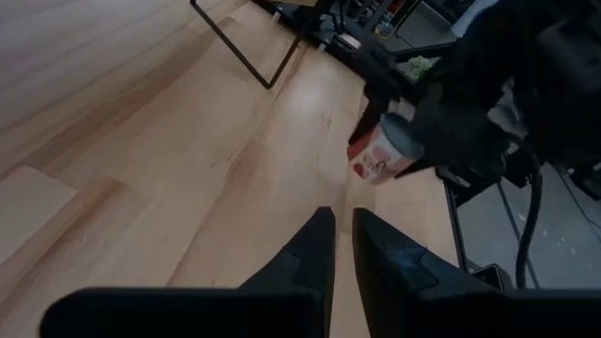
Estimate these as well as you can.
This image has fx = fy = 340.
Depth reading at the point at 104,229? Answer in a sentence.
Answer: Its depth is about 26.0 cm.
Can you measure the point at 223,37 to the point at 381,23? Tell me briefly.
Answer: Around 309.2 cm.
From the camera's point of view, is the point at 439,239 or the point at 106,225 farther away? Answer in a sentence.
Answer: The point at 439,239, it's more distant.
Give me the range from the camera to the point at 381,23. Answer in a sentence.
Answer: I'd estimate 322.2 cm.
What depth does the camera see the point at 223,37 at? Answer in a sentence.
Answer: It's roughly 52.2 cm from the lens.
